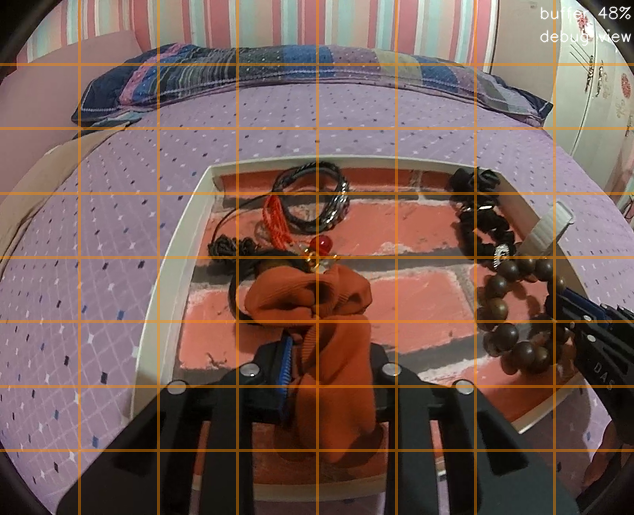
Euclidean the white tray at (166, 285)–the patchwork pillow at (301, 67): 81.1 centimeters
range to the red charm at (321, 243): 17.0 centimeters
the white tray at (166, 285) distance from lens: 12.9 centimeters
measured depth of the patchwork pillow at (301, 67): 61.5 centimeters
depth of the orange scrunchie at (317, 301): 10.4 centimeters
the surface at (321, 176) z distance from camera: 22.2 centimeters
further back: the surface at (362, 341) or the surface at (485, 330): The surface at (485, 330)
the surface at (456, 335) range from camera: 13.6 centimeters
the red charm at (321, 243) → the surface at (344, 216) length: 4.4 centimeters
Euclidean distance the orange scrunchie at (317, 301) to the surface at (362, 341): 2.8 centimeters
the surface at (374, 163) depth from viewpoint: 21.9 centimeters
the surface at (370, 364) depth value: 8.2 centimeters
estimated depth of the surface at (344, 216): 20.0 centimeters
